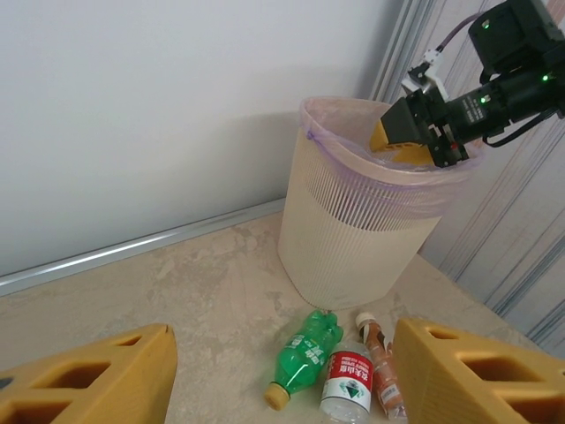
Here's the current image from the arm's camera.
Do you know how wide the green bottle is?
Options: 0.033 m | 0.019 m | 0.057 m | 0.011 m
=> 0.057 m
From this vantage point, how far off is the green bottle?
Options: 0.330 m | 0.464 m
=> 0.464 m
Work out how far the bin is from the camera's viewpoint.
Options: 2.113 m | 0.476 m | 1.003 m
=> 0.476 m
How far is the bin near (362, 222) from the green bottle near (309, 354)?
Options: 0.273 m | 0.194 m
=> 0.194 m
